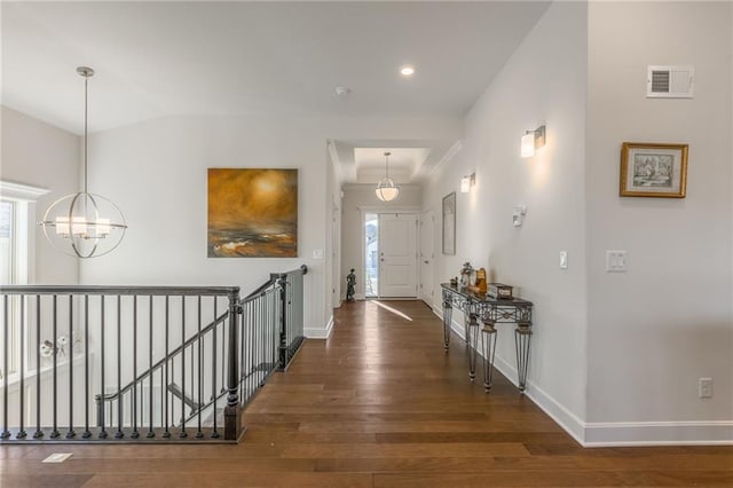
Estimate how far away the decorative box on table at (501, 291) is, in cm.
300.1
